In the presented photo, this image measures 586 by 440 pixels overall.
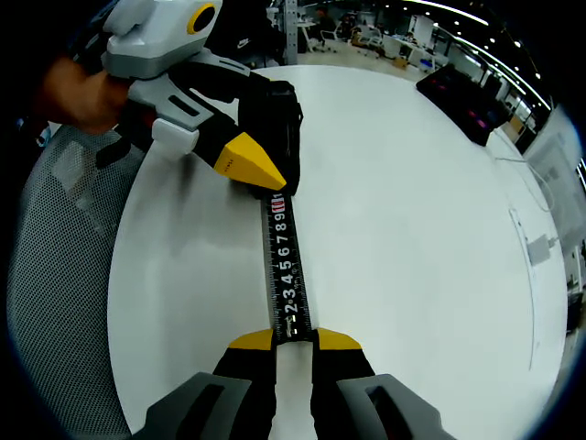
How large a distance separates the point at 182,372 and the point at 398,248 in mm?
207

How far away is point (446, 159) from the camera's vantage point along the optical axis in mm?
199

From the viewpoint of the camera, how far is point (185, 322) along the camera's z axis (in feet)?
0.41

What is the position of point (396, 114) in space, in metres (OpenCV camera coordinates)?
(0.163, -0.191, 0.236)

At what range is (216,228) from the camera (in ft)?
0.52

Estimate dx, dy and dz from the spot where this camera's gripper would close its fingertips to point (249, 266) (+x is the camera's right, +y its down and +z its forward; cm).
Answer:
(-3.9, -3.7, 1.8)

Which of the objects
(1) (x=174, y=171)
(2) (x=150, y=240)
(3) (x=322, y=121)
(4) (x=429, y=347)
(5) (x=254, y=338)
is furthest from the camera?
(3) (x=322, y=121)

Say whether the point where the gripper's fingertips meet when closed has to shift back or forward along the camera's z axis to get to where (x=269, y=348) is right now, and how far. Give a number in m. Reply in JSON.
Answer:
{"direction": "back", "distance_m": 0.045}

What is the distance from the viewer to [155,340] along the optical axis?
0.12m

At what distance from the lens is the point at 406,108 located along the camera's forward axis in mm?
249

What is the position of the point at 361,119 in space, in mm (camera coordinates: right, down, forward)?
(90, -155, 220)

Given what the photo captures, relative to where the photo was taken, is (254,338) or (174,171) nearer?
(254,338)

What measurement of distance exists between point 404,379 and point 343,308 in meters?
0.09

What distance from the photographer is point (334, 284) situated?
137 mm

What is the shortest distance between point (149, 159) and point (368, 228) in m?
0.29

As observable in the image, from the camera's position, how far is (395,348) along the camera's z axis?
0.378 ft

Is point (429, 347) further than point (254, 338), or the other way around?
point (429, 347)

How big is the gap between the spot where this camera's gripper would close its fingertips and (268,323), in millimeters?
23

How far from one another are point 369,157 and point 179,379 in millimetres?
281

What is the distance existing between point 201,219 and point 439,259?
22.3 cm

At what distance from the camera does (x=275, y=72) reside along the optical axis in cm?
30.2

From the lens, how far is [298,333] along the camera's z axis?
0.336 ft

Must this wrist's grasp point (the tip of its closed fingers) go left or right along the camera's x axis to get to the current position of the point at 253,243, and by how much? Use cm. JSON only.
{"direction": "left", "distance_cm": 3.7}

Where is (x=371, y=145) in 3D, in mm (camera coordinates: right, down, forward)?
(89, -103, 198)

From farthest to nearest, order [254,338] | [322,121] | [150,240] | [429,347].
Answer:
[322,121]
[150,240]
[429,347]
[254,338]

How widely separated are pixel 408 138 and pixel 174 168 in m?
0.31

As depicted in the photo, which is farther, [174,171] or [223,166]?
[174,171]
